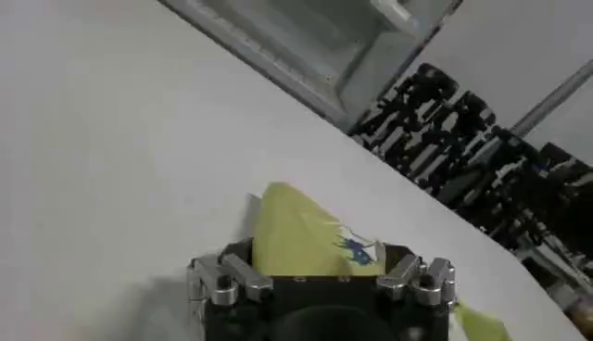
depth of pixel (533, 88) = 1.671 m
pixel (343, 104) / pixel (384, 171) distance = 0.584 m
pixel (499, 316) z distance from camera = 0.386 m
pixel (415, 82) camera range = 1.212 m
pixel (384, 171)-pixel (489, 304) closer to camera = pixel (489, 304)
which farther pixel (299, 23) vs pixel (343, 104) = pixel (299, 23)
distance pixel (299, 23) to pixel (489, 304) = 1.208 m
